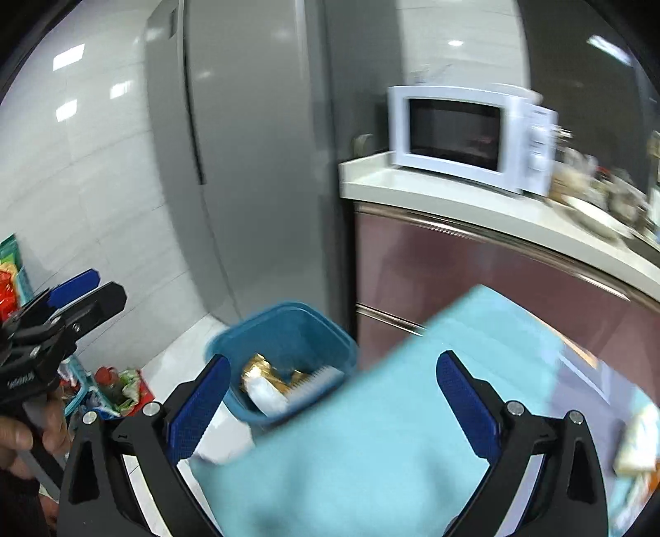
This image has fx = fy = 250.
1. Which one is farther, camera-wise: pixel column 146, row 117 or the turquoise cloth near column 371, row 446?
Pixel column 146, row 117, I'd say.
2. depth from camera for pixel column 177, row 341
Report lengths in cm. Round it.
It's 128 cm away.
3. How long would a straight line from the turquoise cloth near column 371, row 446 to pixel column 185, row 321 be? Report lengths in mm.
My estimate is 1446 mm.
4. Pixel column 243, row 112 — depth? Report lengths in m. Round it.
That's 0.49 m.
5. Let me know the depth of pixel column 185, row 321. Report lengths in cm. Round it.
Maybe 132 cm.
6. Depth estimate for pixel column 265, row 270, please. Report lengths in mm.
Approximately 788 mm.
